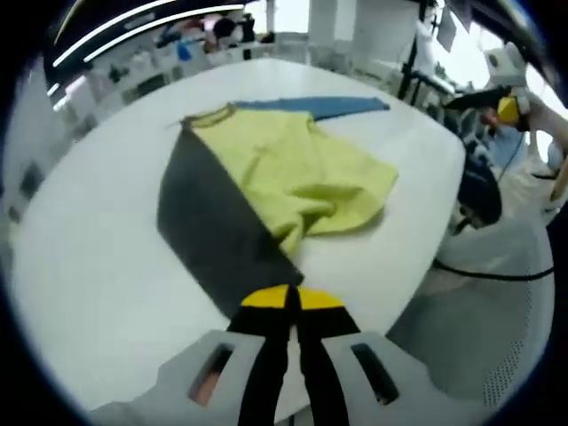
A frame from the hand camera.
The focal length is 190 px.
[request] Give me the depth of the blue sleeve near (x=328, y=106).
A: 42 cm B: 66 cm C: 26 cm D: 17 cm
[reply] A
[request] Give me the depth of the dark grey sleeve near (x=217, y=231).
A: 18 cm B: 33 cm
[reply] A
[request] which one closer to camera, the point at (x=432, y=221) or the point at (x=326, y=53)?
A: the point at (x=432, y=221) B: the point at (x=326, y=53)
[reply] A
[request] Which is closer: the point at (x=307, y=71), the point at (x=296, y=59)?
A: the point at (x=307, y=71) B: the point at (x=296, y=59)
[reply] A
